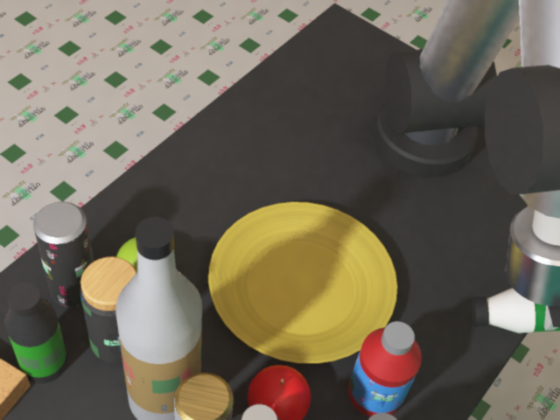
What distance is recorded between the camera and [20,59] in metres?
2.31

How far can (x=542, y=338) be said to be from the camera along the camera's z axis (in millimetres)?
1919

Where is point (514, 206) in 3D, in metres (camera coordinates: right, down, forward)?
(0.303, -0.004, 1.093)

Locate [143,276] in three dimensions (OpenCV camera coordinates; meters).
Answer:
(-0.112, 0.054, 0.687)

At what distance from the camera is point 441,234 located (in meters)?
1.06

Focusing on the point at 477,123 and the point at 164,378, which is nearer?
the point at 164,378

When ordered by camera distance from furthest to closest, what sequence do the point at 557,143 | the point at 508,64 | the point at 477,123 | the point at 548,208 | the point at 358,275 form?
the point at 508,64 → the point at 477,123 → the point at 358,275 → the point at 548,208 → the point at 557,143

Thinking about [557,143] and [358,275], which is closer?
[557,143]

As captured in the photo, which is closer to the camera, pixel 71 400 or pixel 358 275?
pixel 71 400

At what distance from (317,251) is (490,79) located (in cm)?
29.8

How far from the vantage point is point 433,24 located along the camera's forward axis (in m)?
2.54

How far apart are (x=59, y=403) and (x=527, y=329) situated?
0.49 metres

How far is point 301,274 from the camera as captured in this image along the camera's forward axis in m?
1.00

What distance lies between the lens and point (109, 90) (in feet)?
7.44

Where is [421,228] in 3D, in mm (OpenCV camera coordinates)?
(178, 24, 1059)

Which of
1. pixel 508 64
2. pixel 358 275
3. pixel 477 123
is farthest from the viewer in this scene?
pixel 508 64

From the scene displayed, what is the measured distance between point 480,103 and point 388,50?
0.843 feet

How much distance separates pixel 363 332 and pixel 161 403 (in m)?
0.25

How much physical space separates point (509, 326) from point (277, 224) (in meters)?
0.31

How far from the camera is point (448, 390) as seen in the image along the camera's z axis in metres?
0.93

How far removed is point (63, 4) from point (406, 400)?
1899mm

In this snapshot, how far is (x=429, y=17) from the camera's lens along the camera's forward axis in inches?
100.85

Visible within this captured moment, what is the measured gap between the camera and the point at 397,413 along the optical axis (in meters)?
0.91
